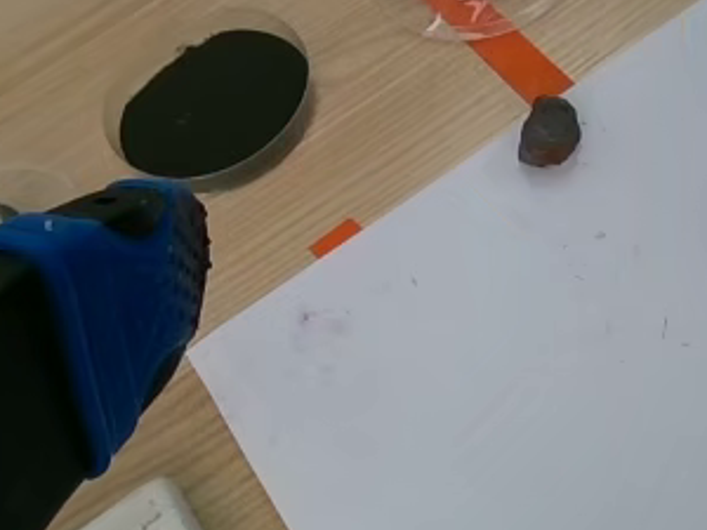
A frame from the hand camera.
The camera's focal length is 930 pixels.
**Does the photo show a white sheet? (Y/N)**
Y

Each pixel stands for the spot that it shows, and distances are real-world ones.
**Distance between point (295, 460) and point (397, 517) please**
about 4.0 centimetres

